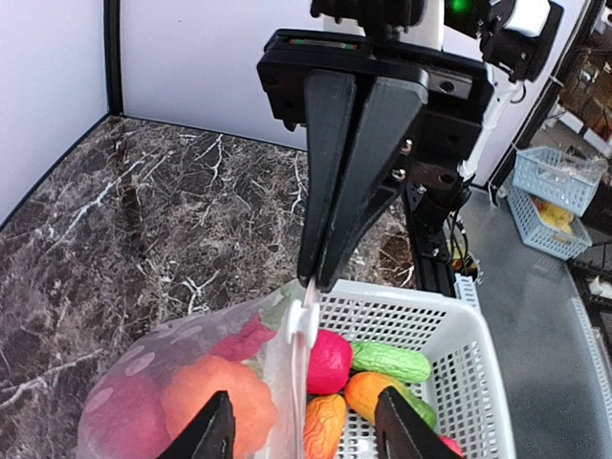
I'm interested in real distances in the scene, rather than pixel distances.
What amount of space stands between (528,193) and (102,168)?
949mm

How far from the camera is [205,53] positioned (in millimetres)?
631

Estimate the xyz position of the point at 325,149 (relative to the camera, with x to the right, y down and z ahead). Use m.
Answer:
(0.009, -0.028, 0.110)

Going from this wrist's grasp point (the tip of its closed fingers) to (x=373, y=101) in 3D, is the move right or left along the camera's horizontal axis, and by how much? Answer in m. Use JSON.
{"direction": "right", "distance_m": 0.024}

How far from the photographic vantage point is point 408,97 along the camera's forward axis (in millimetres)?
103

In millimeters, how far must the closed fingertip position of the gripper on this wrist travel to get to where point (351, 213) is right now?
64

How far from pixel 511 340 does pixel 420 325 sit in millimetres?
246

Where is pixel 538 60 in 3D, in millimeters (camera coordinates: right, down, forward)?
(318, -225, 311)

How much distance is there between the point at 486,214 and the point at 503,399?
21.23 inches

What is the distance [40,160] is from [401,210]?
2.411ft

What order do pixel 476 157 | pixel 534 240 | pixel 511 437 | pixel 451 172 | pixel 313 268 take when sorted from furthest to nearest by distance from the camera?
pixel 534 240 > pixel 476 157 > pixel 511 437 > pixel 451 172 > pixel 313 268

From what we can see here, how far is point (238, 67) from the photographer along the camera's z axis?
0.650m

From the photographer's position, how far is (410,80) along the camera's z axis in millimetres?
105

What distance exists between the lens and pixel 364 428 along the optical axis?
0.332 meters

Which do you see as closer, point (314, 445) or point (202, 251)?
point (314, 445)

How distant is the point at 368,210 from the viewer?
5.54 inches

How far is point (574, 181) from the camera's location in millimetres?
527

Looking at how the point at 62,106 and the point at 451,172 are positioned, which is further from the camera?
the point at 62,106

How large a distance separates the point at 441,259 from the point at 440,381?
247 millimetres

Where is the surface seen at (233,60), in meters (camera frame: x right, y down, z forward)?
(-0.140, -0.370, 0.641)

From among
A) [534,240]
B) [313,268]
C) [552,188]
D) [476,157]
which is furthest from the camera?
[534,240]

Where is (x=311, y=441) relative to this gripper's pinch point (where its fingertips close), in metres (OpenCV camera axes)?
(0.010, 0.150, 0.181)

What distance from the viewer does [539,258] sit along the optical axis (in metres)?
0.646

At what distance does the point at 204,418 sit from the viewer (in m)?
0.073

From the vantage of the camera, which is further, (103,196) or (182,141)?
(182,141)

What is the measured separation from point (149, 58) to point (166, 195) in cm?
37.7

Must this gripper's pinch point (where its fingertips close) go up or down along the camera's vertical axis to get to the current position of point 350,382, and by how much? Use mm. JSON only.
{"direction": "down", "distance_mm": 114}
